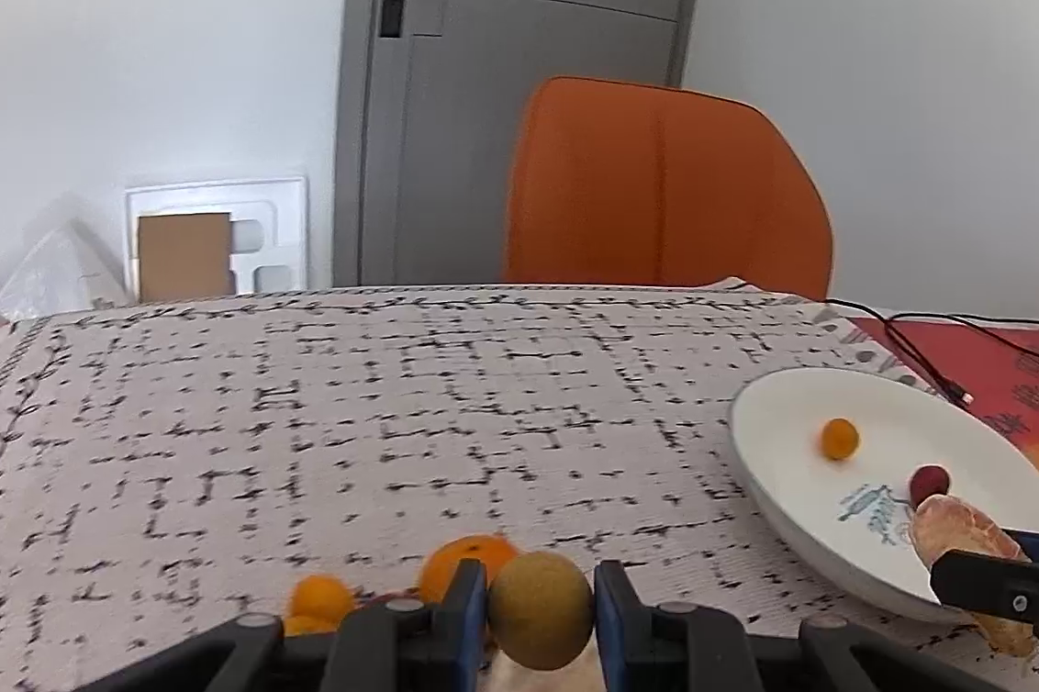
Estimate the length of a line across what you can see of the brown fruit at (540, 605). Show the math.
Physical size: about 2.5 cm
Opposite edges: (540, 551), (540, 671)
Apparent size = 671 - 551 = 120 px
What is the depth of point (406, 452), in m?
0.331
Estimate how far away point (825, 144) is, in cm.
122.0
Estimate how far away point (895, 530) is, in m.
0.324
